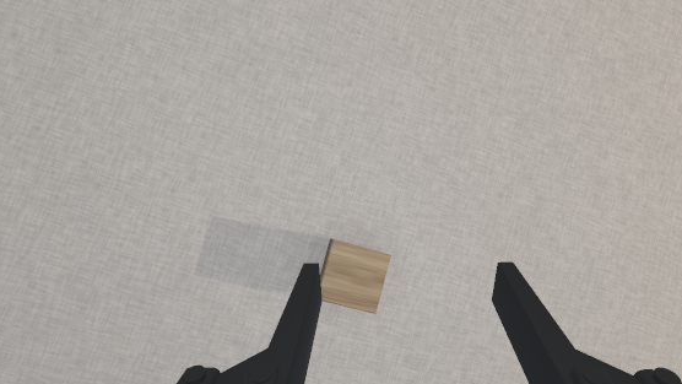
### State the up/down offset of the spot at (141, 11) from the gripper's pointing line in the gripper's frame. Give it in millimetres. Answer in a sentence.
The vertical component of the spot at (141, 11)'s offset from the gripper axis, in the wrist image, is 102 millimetres up.

### you're the gripper. is the cube less than 90 millimetres from your fingertips?
nope

### Please say whether the spot at (141, 11) lies to the right of the robot's hand.
nope

